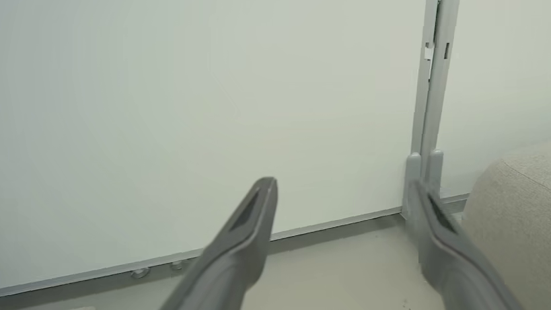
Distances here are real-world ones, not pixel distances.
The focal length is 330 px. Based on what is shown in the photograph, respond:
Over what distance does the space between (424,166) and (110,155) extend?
69.8 centimetres

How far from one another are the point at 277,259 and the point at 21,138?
1.834ft

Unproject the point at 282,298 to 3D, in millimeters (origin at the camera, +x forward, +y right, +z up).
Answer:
(711, 17, -313)

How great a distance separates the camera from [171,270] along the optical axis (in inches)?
32.87

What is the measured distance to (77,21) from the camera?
0.564 meters

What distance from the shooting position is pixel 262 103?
0.669 m

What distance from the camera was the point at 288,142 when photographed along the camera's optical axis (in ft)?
2.336

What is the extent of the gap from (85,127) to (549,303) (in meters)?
0.803

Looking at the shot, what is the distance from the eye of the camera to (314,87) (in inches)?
26.57

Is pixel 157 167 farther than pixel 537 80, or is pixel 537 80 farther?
pixel 537 80

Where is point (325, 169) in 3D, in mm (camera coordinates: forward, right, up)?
(756, 118, -34)

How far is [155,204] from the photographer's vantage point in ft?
2.329

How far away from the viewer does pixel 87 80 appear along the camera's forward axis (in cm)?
60.0

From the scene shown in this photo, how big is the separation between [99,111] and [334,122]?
436 mm

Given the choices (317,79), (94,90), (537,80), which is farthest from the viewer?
(537,80)

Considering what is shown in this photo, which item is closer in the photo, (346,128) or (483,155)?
(346,128)

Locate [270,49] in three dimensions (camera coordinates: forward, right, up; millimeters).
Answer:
(633, -7, 197)

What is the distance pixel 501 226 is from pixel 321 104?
413mm

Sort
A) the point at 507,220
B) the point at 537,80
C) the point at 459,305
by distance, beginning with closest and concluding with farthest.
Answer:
the point at 459,305 < the point at 507,220 < the point at 537,80

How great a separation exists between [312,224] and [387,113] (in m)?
0.327

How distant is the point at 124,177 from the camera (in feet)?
2.220

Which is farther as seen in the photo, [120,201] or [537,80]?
[537,80]

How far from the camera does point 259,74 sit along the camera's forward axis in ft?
2.121
